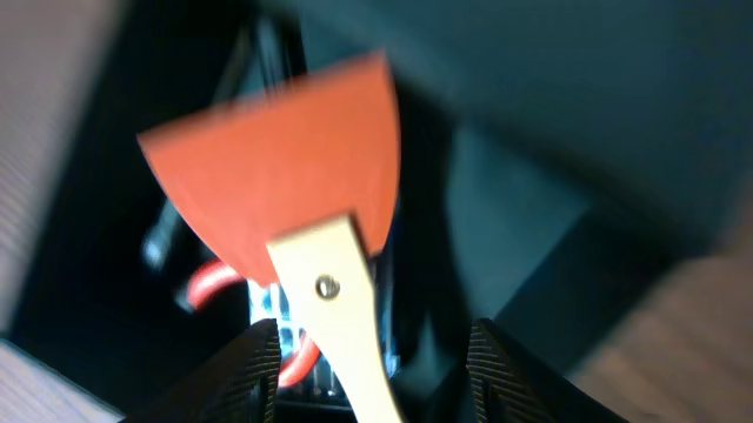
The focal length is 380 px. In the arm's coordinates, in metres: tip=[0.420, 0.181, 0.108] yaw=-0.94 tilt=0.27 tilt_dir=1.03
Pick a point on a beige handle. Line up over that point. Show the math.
Beige handle: at (318, 253)
Going straight down, the gripper lands at: (397, 236)
Gap right in the image ≈ -0.028 m
Gap up in the image ≈ 0.008 m (measured parallel to the ground, though from here the point appears below the landing spot)
Image right, in the arm's axes = (cos(yaw), sin(yaw)) = (cos(-0.94), sin(-0.94)) = (0.590, -0.808)
Image up, in the arm's axes = (-sin(yaw), cos(yaw)) = (0.808, 0.590)
Move = gap right × image right + gap up × image up = -0.028 × (0.590, -0.808) + 0.008 × (0.808, 0.590) = (-0.010, 0.027) m
Target = tip + move = (0.420, 0.181) + (-0.010, 0.027) = (0.410, 0.208) m
Distance to move = √((-0.010)² + 0.027²) = 0.029 m
Lined up already (within 0.02 m)? 0.029 ≥ 0.02, so no
